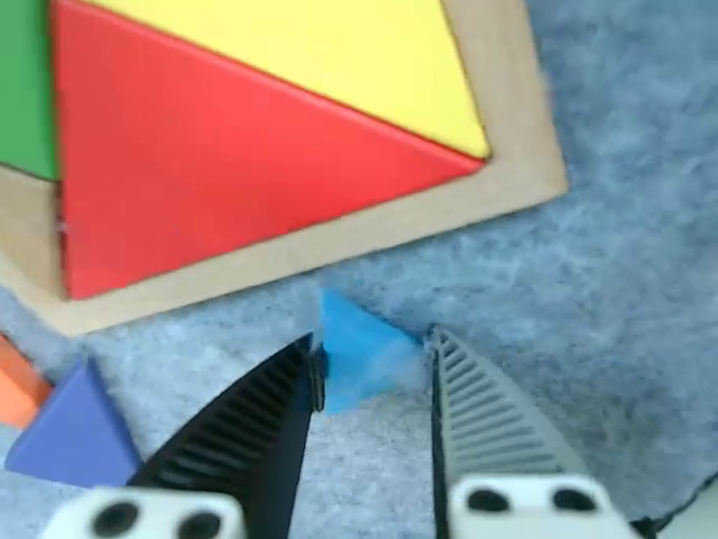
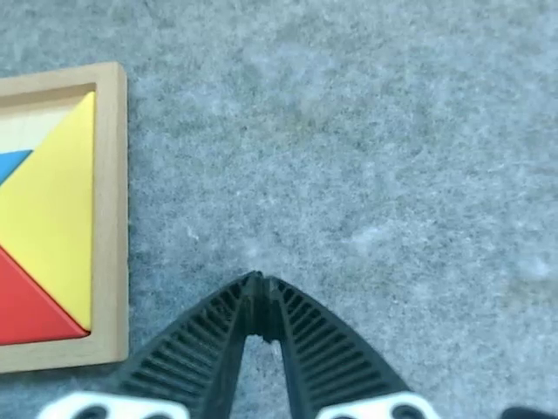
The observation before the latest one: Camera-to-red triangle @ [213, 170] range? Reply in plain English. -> 9.1 centimetres.
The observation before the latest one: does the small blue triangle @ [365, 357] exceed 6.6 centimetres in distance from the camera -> yep
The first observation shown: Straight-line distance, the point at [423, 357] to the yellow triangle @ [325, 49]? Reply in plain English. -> My estimate is 7.2 centimetres.
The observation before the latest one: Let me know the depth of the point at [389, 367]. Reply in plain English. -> 12.0 centimetres or so.
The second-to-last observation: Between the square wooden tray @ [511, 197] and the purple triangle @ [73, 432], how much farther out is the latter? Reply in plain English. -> Depth difference is 6.5 centimetres.
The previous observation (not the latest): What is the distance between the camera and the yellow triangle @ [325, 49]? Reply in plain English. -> It's 7.5 centimetres away.
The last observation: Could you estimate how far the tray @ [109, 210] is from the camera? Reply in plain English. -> I'd say 15.0 centimetres.
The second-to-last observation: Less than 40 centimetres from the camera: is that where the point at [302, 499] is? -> yep
